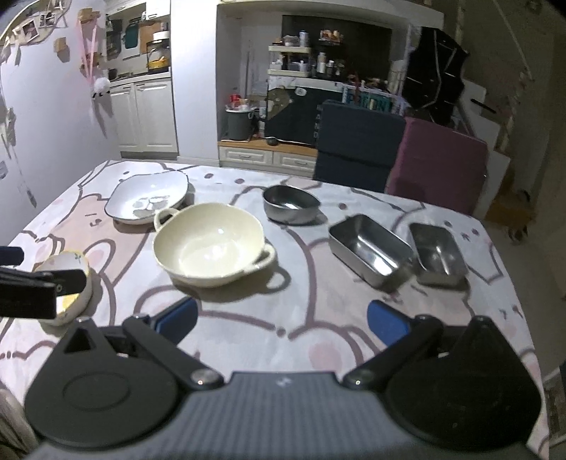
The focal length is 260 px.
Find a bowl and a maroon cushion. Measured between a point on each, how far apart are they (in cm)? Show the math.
Bowl: pixel (209, 245), depth: about 43.6 cm
Maroon cushion: pixel (439, 166), depth: about 168.3 cm
Offset in the image plane: about 142.2 cm
Depth offset = 168.3 - 43.6 = 124.7 cm
Distance = sqrt(offset in the image plane^2 + depth offset^2) = sqrt(142.2^2 + 124.7^2) = 189.1 cm
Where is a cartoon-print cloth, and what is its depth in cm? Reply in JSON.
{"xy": [297, 315], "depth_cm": 34.5}
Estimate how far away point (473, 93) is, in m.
1.395
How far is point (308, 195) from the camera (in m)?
0.506
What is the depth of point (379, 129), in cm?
104.4
